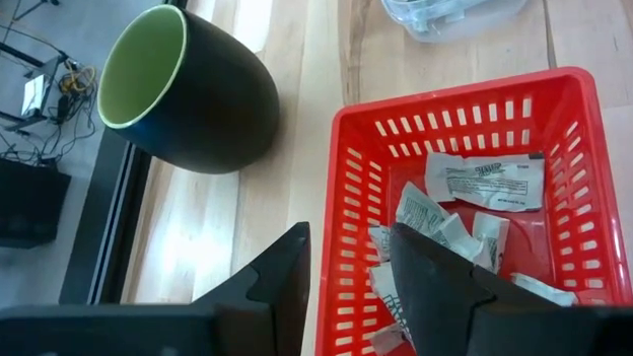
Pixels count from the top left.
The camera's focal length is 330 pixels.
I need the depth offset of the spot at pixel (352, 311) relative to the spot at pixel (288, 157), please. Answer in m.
-0.092 meters
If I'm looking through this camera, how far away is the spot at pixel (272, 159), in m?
0.268 meters
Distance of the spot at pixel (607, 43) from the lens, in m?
0.174 meters
